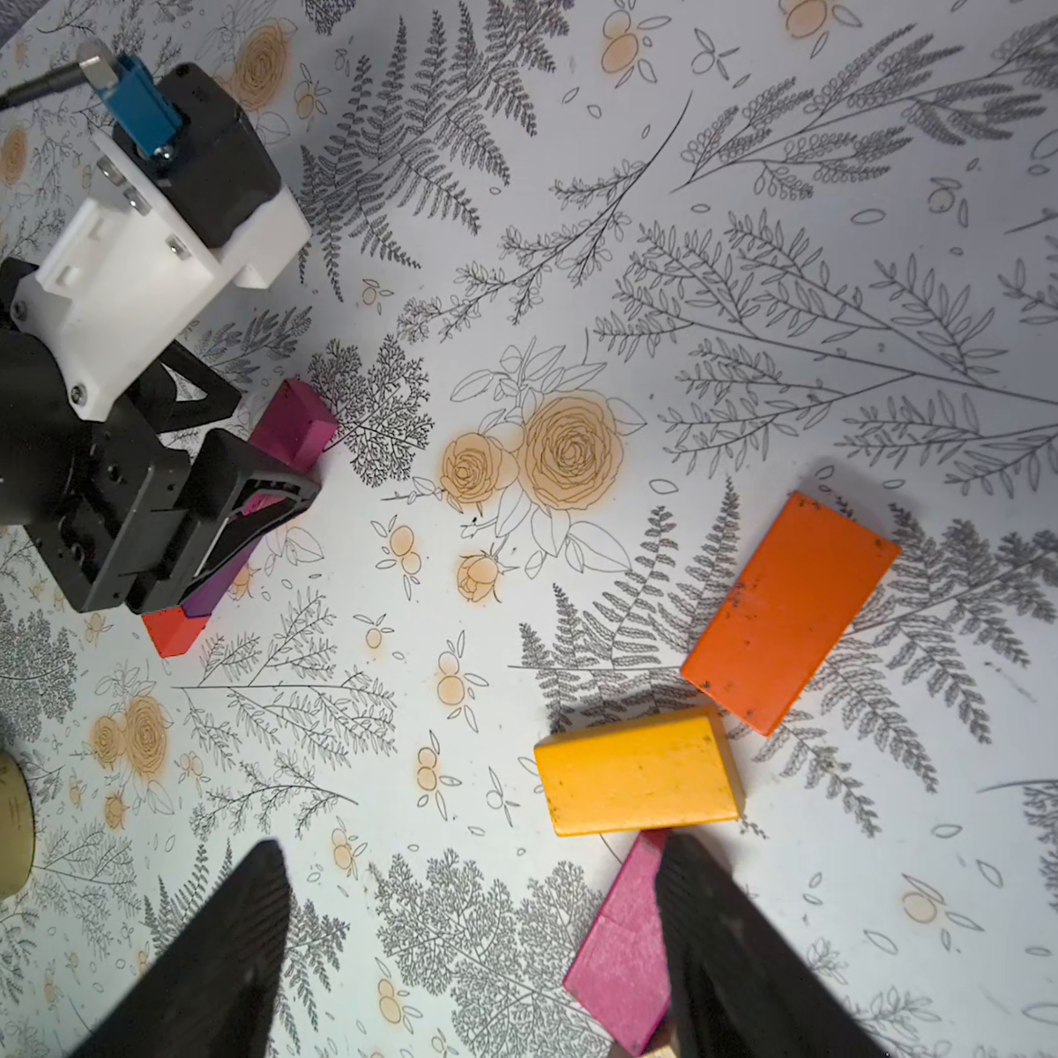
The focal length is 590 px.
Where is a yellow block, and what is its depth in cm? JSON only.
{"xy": [645, 773], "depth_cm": 18.6}
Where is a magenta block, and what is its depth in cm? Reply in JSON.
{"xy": [615, 979], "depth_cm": 18.9}
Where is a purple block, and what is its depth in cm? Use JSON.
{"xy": [298, 424], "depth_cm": 26.3}
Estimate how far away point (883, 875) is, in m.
0.167
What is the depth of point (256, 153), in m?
0.178
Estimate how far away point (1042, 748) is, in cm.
15.0
